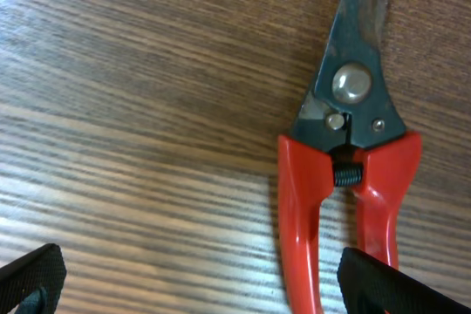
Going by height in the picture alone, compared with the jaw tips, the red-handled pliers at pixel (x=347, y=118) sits higher.
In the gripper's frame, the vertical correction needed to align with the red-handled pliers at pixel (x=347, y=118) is 1.6 in up.
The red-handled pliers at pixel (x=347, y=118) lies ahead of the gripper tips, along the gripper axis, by 1.0 in.
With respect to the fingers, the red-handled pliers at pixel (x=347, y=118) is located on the right.
